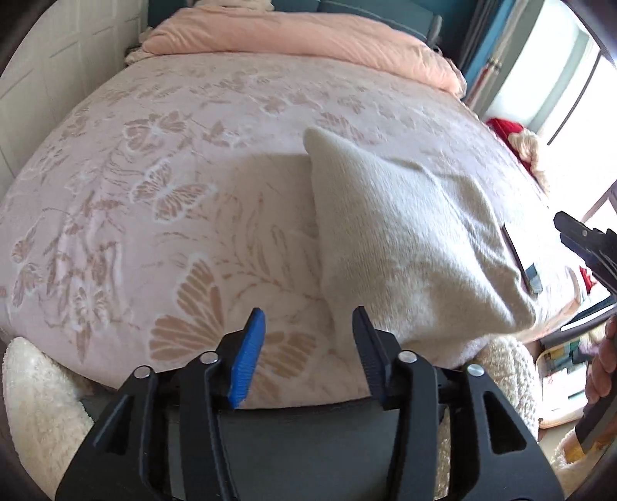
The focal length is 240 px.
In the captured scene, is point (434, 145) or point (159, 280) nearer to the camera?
point (159, 280)

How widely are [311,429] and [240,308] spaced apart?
0.137 m

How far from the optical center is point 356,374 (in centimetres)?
20.0

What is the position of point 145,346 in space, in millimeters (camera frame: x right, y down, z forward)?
(-143, 84, 161)

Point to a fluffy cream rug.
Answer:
(34, 404)

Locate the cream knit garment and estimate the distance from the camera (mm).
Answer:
[405, 238], 184 mm

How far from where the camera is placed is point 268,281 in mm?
216

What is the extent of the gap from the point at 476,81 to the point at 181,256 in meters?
2.341

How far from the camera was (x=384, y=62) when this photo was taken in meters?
0.844

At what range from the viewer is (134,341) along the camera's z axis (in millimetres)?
159

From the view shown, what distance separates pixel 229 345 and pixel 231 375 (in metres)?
0.017

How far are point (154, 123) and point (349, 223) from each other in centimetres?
39.3

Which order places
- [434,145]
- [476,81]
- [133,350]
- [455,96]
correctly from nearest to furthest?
[133,350], [434,145], [455,96], [476,81]

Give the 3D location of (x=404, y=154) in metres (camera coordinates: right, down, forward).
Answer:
(0.186, -0.186, 0.406)

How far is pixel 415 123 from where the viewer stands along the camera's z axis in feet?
1.761

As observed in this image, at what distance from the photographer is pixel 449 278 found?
177 mm

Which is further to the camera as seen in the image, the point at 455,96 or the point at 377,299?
the point at 455,96

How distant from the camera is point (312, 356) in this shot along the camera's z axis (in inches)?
7.66

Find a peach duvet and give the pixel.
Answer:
[309, 42]

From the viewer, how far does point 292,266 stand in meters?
0.229
